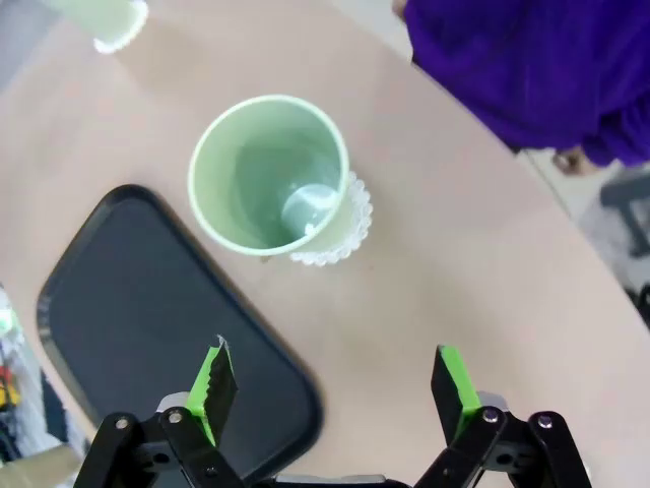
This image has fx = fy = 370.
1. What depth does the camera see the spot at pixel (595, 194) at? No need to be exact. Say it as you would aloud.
One thousand one hundred three millimetres
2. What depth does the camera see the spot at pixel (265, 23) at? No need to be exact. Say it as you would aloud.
Three hundred fifty-eight millimetres
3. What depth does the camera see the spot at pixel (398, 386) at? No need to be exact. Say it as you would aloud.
Three hundred sixteen millimetres
